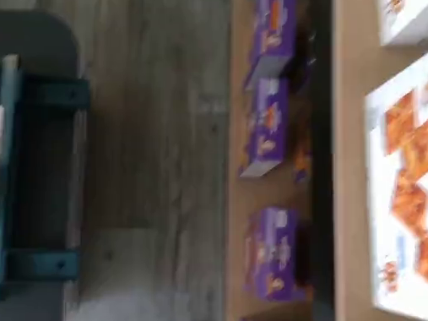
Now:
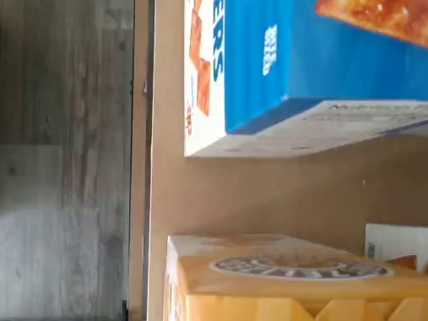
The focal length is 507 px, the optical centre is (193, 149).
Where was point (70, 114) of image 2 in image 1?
[164, 197]
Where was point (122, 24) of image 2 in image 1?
[215, 108]
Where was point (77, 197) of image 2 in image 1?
[169, 281]
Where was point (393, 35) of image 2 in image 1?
out of view
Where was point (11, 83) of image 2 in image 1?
[109, 166]
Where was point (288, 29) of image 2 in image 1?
out of view
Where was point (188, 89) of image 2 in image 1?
[389, 246]
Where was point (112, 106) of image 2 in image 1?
[205, 188]
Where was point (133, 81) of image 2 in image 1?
[228, 165]
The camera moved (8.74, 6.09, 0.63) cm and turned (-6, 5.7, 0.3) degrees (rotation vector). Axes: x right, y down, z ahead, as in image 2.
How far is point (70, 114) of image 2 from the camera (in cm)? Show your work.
Match in image 1: (164, 197)
Lens distortion: small
With the camera's turn undone = (164, 197) rotated by (6, -5.7, -0.3) degrees = (113, 144)
Shift in x = 113 - 70 = 43 px
Pixels from centre = 113 - 193 = -80 px
Depth = (focal length × move right - pixels from centre × move ahead) / shift = (507 × 8.74 - (-80) × 0.63) / 43 = (4431.18 - (-50.4)) / 43 = 4481.58 / 43 = 104.2 cm
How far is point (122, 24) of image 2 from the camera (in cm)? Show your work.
Match in image 1: (215, 108)
Lens distortion: small
With the camera's turn undone = (215, 108) rotated by (6, -5.7, -0.3) degrees = (164, 54)
Shift in x = 164 - 122 = 42 px
Pixels from centre = 164 - 193 = -29 px
Depth = (focal length × move right - pixels from centre × move ahead) / shift = (507 × 8.74 - (-29) × 0.63) / 42 = (4431.18 - (-18.27)) / 42 = 4449.45 / 42 = 105.9 cm
